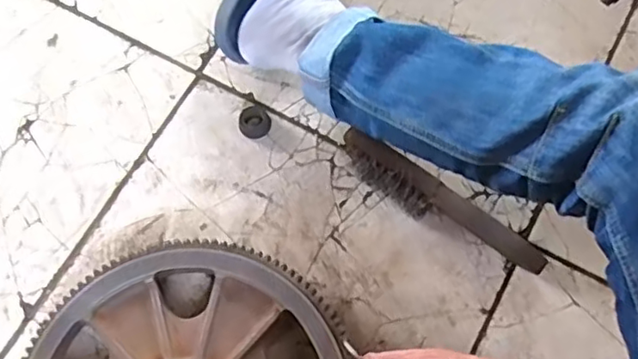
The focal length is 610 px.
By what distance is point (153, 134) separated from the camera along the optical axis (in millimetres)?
684

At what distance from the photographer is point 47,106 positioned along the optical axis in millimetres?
699

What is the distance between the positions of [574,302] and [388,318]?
0.611 ft

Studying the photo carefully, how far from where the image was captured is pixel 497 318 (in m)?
0.611

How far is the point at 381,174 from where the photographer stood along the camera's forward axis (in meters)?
0.636

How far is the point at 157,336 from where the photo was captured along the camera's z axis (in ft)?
1.884

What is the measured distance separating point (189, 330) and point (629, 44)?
571 mm

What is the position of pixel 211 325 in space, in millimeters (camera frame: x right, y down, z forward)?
(-102, 137, 579)

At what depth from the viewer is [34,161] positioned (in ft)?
2.220

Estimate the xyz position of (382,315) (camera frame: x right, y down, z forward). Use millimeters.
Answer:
(63, 135, 610)

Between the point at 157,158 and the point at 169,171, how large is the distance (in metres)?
0.021

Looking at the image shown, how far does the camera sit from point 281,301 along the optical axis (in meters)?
0.571

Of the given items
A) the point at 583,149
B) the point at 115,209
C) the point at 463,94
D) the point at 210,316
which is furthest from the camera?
the point at 115,209

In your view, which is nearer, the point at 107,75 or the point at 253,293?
the point at 253,293

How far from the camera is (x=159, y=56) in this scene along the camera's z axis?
709 mm

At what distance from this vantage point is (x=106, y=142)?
0.682 m

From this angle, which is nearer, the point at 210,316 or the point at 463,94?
the point at 463,94

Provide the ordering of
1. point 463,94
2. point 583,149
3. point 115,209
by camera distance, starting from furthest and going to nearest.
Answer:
point 115,209, point 463,94, point 583,149

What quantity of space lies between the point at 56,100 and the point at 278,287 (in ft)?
1.143

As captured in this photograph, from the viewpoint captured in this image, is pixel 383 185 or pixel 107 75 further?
pixel 107 75

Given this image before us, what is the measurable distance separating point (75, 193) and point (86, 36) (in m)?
0.193

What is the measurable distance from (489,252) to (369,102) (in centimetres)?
20.8

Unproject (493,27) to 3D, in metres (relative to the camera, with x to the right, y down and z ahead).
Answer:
(0.201, -0.174, 0.707)
